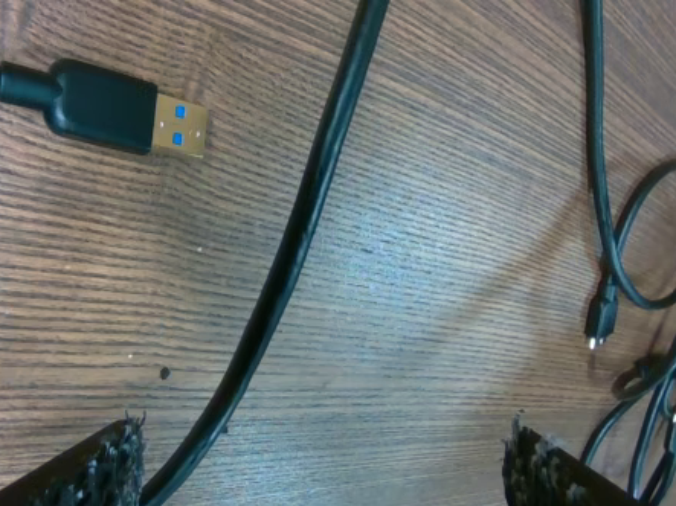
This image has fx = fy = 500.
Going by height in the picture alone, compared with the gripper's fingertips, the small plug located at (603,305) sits higher.
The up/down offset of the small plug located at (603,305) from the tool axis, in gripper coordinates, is 4.8 cm down.
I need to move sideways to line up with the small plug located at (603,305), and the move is 13.4 cm right.
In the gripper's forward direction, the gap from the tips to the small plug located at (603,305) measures 14.1 cm.
